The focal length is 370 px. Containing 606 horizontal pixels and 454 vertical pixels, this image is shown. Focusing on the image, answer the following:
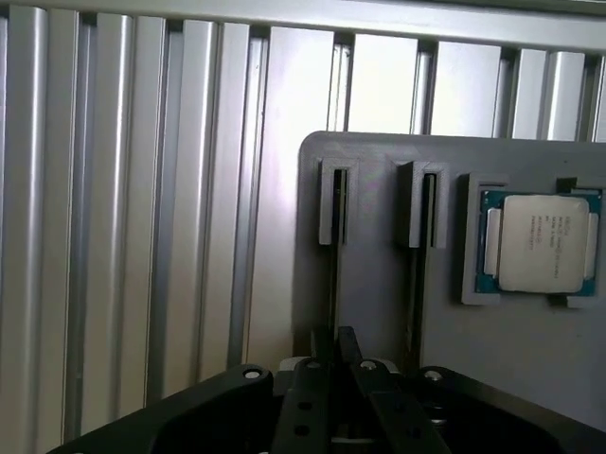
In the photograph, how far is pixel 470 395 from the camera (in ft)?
0.300

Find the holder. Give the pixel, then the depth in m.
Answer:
[492,351], 0.172 m

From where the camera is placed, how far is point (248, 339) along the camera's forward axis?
17.9cm

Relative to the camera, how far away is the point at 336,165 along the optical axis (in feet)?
0.498

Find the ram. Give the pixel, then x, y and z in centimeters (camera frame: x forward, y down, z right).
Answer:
(338, 228), at (15.1, -0.1, 1.5)

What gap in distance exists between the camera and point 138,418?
0.081 m

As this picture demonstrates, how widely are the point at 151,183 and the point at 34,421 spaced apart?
129 mm

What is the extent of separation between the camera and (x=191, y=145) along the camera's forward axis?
0.176 m

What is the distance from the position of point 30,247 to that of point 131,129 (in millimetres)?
74

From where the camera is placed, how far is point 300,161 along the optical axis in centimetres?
17.1

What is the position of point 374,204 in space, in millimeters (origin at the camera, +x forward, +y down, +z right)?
(169, -12, 33)

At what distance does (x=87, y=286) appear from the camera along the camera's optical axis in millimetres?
178

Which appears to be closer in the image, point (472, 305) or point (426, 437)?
point (426, 437)

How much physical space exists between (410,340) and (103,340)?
145mm

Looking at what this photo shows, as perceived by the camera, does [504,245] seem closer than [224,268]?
Yes

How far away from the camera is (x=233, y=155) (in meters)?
0.176

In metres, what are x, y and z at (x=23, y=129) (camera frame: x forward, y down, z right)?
(0.174, -0.048, -0.132)

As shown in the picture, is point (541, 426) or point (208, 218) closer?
point (541, 426)

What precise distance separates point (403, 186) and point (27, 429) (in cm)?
21.2
